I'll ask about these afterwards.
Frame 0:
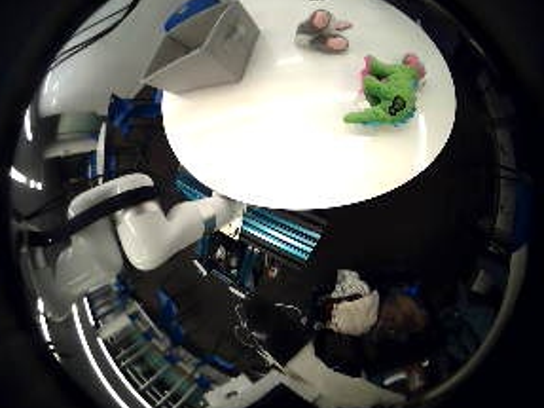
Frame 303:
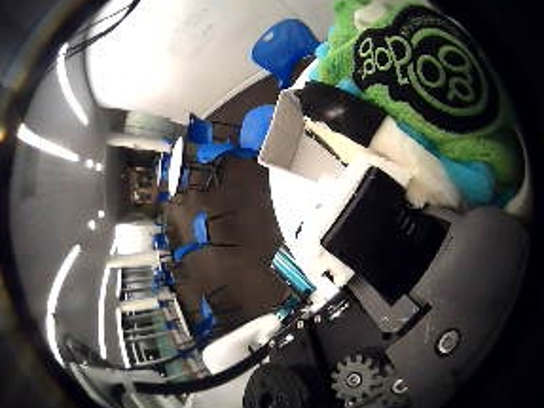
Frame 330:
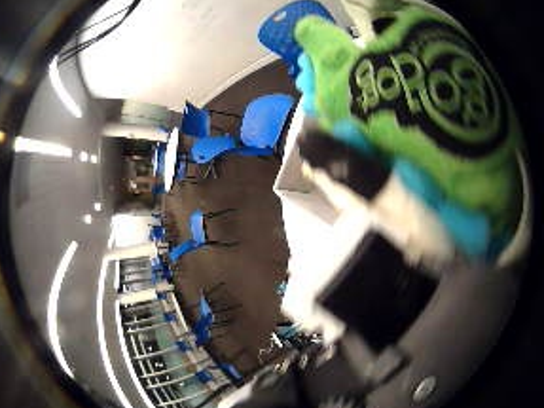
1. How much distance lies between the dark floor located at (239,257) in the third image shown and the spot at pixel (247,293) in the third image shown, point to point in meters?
About 0.56 metres, straight-line.
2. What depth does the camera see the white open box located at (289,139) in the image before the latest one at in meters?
About 0.43 metres.
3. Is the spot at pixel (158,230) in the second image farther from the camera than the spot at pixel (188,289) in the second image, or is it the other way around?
That's the spot at pixel (158,230) in the second image.
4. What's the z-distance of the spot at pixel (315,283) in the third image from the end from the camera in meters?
About 1.13 metres from the camera.
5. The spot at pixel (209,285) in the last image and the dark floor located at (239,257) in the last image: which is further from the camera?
The spot at pixel (209,285) in the last image is more distant.
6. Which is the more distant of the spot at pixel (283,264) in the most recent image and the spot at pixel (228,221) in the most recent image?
The spot at pixel (228,221) in the most recent image is further away.
